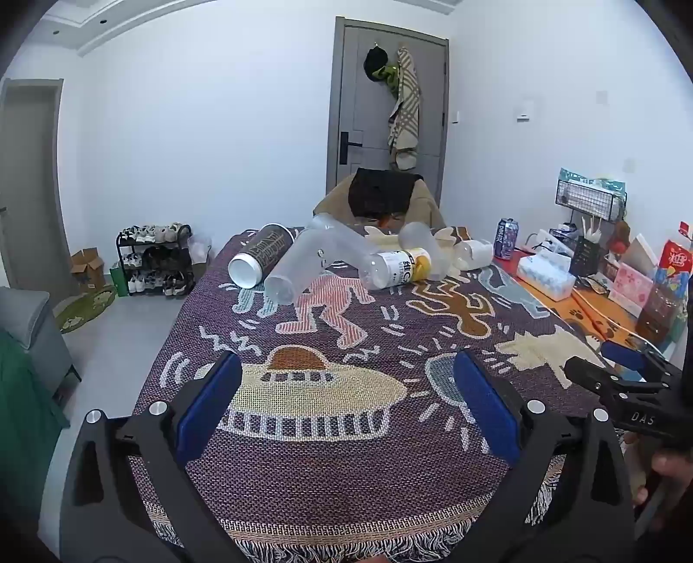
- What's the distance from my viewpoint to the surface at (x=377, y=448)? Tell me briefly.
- Roughly 203 millimetres.
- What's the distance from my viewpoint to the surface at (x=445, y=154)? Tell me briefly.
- Roughly 1803 millimetres.
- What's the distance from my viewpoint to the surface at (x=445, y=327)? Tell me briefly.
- Roughly 379 millimetres.
